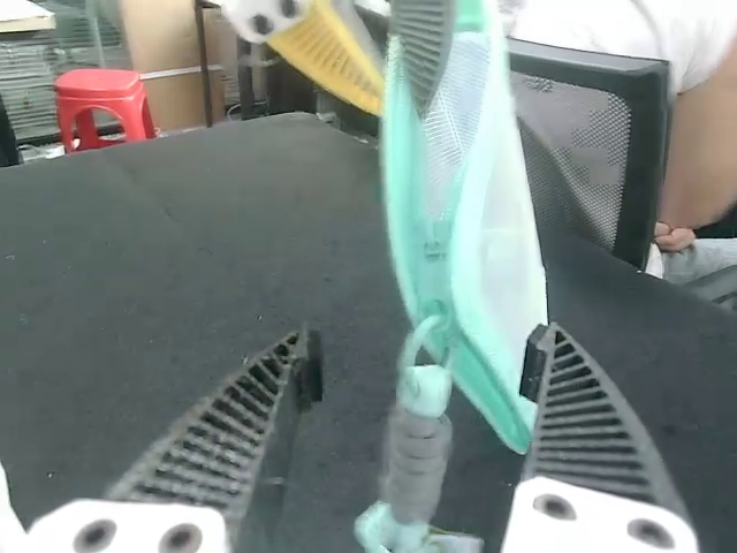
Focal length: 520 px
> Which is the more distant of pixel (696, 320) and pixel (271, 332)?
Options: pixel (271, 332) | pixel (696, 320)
pixel (696, 320)
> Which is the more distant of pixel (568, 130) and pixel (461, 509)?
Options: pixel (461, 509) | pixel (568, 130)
pixel (568, 130)
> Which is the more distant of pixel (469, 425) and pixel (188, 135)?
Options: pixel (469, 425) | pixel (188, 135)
pixel (188, 135)
